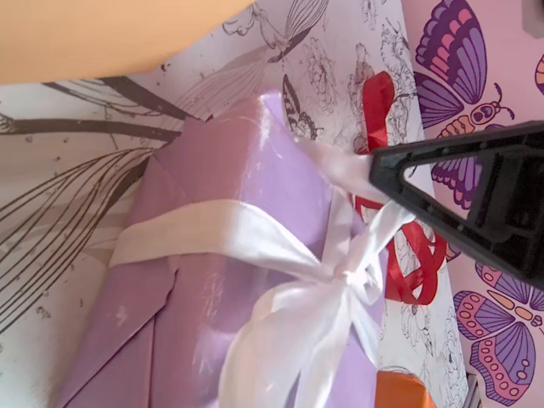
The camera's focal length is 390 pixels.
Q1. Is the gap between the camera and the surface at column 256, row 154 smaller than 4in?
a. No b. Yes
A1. a

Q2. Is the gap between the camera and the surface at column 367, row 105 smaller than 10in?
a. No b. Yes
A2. a

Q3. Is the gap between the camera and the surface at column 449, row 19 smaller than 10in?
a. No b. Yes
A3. a

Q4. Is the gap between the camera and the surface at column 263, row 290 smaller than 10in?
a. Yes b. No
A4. a

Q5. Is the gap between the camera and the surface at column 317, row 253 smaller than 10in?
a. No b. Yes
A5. b

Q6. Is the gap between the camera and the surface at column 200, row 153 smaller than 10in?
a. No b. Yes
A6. b

